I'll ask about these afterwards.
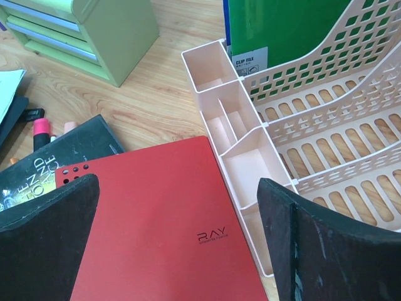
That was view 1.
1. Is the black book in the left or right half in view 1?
left
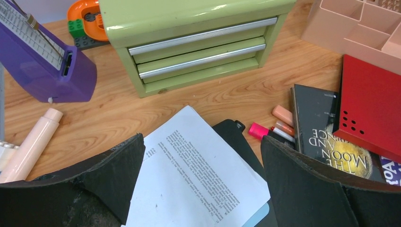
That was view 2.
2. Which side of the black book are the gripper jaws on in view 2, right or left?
left
